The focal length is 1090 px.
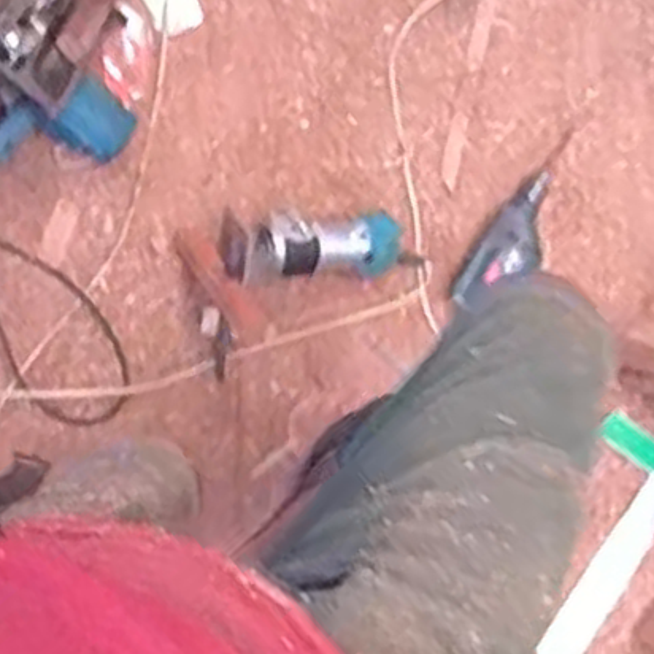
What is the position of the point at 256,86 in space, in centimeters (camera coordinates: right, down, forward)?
(-10.2, -34.6, 155.8)

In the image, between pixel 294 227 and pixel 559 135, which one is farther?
pixel 559 135

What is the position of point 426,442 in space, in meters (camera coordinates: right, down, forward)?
(0.057, 0.066, 0.641)

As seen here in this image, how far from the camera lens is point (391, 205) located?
152.3 cm

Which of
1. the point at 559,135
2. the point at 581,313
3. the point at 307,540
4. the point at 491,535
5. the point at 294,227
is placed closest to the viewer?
the point at 491,535

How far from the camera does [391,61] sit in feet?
5.11

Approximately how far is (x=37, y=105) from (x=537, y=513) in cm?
94.2

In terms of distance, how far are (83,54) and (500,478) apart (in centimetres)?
93.8

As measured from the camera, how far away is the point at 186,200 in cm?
149.7

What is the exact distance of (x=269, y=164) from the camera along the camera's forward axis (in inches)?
60.04

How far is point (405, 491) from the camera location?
1.985ft

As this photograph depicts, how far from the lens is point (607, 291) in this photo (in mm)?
1522

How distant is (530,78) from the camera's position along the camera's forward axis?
1573 mm

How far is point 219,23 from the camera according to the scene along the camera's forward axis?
157.1 cm

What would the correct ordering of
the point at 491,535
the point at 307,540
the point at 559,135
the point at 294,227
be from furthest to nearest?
the point at 559,135
the point at 294,227
the point at 307,540
the point at 491,535

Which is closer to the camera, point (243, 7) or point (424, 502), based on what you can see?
point (424, 502)

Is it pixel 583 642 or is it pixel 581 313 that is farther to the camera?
pixel 583 642

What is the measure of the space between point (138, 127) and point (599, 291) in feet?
2.22

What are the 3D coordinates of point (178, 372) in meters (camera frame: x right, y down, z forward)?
(-0.200, 0.061, 1.467)

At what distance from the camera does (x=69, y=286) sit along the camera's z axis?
1.47 meters

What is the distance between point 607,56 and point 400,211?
38.6 cm

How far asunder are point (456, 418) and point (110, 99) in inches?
39.12

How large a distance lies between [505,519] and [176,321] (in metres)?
0.95
